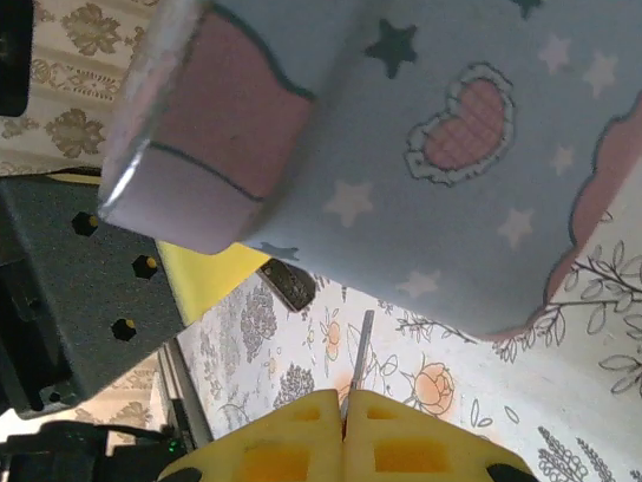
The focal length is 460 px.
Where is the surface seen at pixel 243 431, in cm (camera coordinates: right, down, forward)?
(-1.2, 3.1, 7.5)

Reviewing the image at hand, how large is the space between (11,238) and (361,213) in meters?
0.096

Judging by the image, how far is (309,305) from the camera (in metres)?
0.242

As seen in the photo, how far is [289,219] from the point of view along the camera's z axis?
0.071 m

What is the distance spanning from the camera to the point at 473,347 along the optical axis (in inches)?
5.26

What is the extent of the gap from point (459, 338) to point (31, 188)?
12.3 centimetres

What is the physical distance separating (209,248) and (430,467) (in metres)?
0.049

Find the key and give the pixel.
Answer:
[360, 352]

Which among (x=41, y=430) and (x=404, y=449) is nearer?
(x=404, y=449)

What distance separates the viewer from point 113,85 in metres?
0.653

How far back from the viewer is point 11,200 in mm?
112

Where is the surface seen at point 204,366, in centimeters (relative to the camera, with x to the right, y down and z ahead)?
(-10.9, 11.8, 43.5)

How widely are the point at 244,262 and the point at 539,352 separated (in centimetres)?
8.0

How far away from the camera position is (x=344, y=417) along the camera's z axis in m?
0.079

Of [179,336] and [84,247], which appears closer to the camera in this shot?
[84,247]

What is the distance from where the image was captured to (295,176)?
2.64 inches

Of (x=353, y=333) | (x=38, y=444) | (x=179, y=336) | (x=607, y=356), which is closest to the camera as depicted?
(x=607, y=356)

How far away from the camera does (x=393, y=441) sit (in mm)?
71
